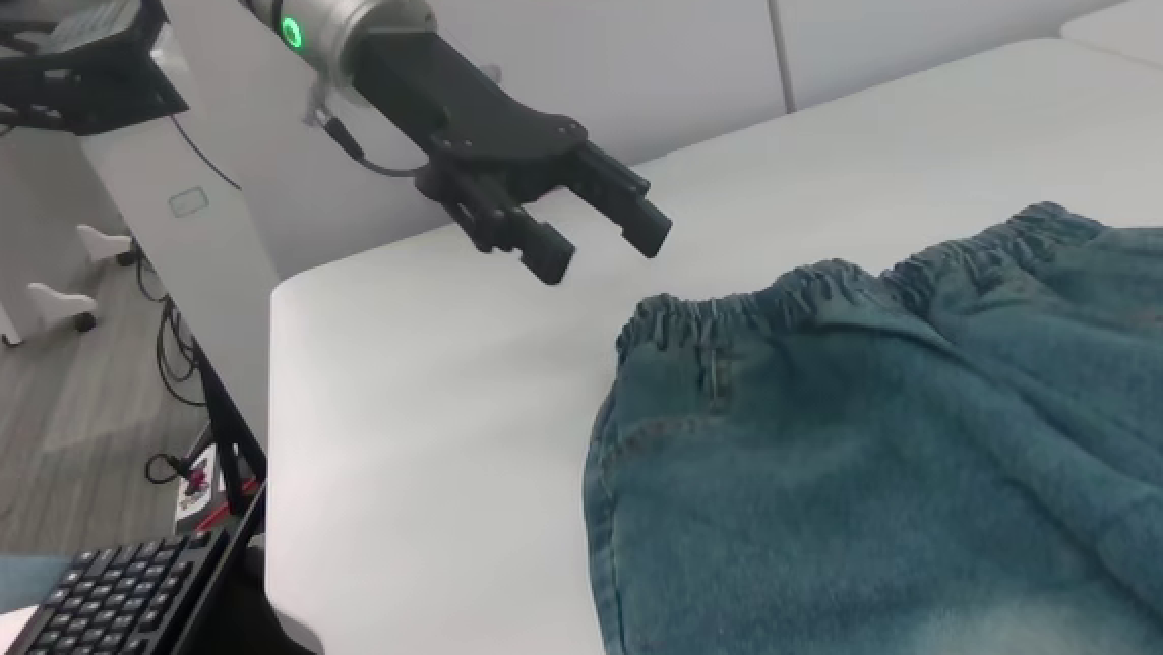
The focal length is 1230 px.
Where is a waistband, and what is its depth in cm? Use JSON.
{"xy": [1029, 239], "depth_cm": 61.2}
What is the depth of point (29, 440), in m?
2.952
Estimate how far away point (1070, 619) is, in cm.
41.0
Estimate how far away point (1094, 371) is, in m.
0.504
